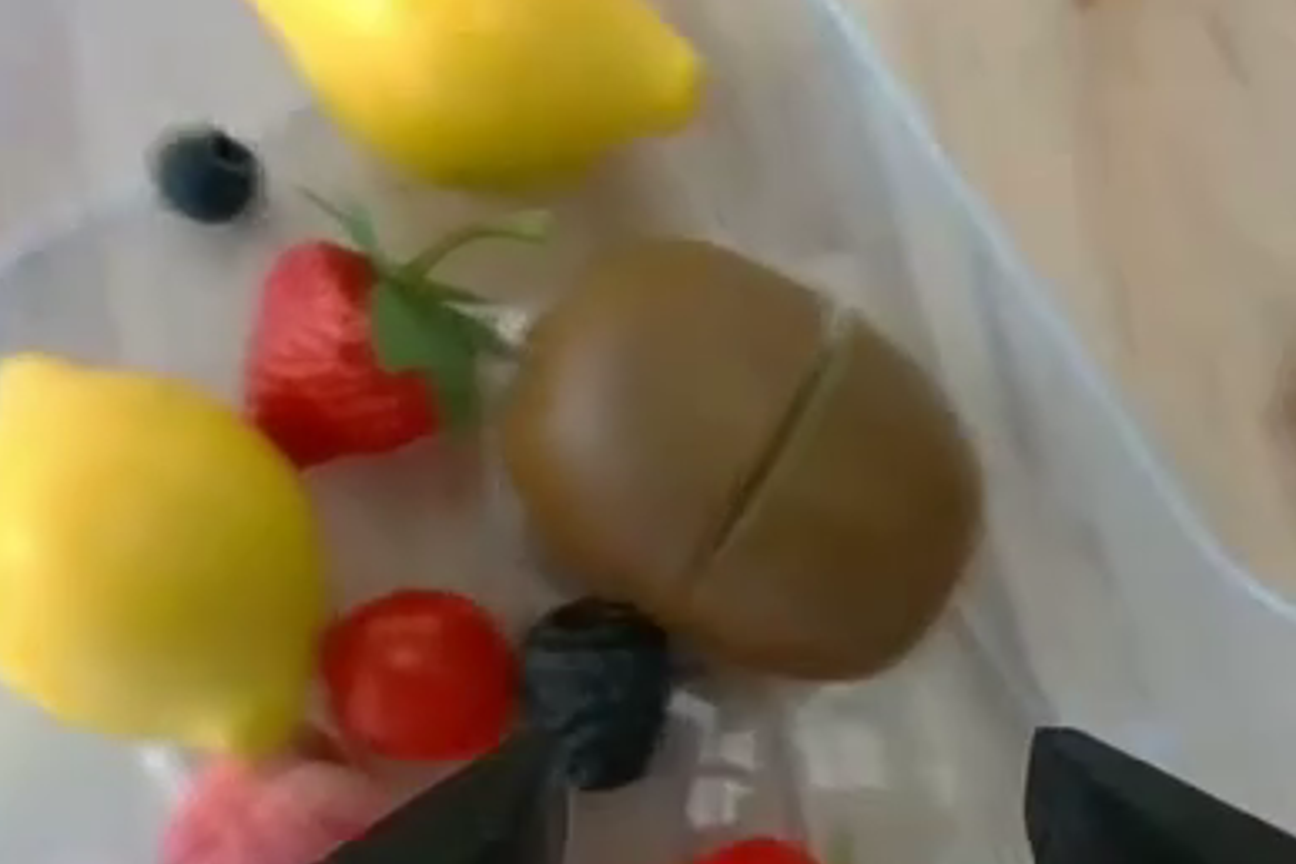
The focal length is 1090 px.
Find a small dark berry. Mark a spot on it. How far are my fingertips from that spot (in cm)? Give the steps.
Where the fingertips would meet: at (822, 786), depth ≈ 11.0 cm
Small dark berry: at (604, 691), depth ≈ 14.7 cm
Forward = object depth − fingertip depth = 14.7 − 11.0 = 3.7 cm
Right of the fingertips ≈ -2.6 cm
Down from the fingertips ≈ -0.6 cm
Straight-line distance = √(forward² + right² + down²) = √(3.7² + (-2.6)² + (-0.6)²) = 4.6 cm
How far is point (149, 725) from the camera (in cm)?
13.2
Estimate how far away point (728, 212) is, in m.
0.183
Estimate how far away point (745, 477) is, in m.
0.127
